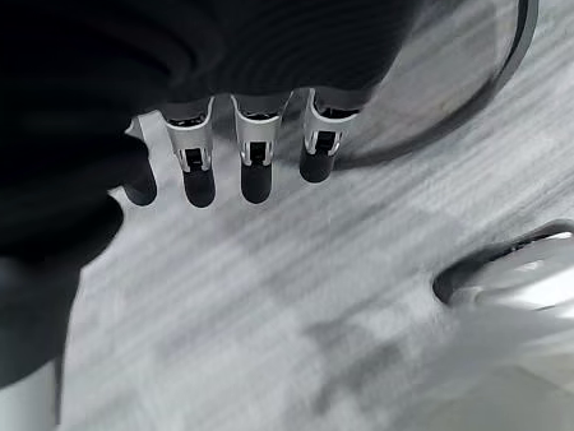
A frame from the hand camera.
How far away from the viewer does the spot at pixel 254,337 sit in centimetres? 62.4cm
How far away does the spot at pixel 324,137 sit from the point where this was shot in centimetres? 15.9cm
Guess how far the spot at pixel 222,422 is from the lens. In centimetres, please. 61.6cm
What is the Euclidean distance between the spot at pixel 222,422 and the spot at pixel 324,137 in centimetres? 58.8cm
